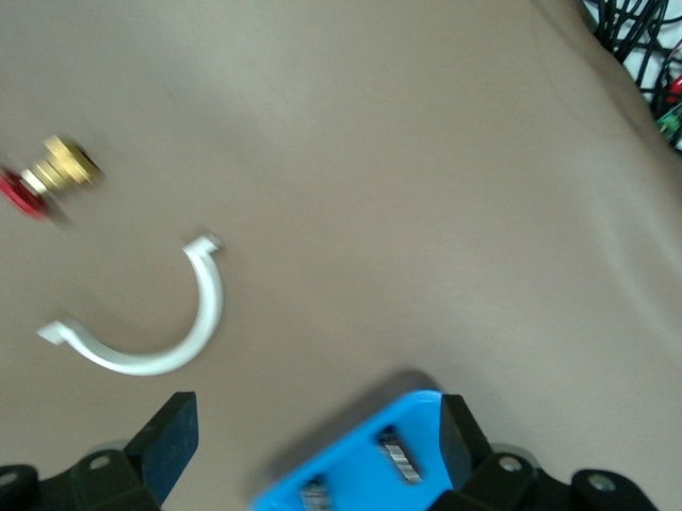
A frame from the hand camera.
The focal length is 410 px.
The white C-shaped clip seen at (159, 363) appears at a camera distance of 41.9 cm.
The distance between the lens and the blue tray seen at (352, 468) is 47.2 cm.
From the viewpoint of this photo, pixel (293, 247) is 42.4 cm away.
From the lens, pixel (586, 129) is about 40.8 cm away.
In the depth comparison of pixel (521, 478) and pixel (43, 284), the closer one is pixel (521, 478).
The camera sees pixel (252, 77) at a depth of 39.2 cm.
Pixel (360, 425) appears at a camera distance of 46.4 cm.
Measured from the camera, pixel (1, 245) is 41.6 cm away.
